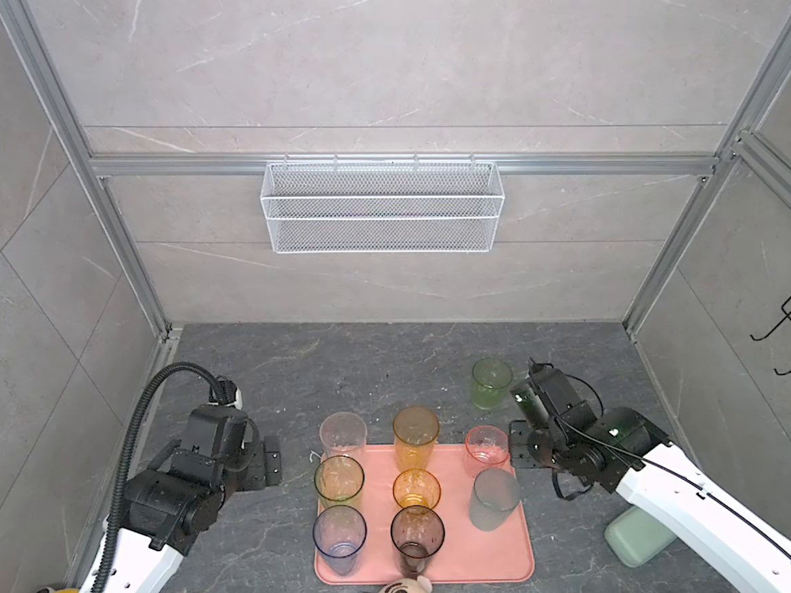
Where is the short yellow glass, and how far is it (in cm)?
(413, 486), 91.0 cm
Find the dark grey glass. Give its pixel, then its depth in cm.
(415, 541), 86.6 cm
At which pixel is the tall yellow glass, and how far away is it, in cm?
(414, 442), 85.4 cm
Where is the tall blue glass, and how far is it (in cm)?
(341, 541), 85.7 cm
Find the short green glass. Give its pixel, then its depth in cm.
(487, 390), 101.5 cm
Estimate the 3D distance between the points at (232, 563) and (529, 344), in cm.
81.4
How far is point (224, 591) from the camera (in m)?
0.83
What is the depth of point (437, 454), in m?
1.00
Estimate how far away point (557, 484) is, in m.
0.66
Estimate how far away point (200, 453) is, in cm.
52.8
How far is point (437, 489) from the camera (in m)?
0.86
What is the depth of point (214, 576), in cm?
85.1
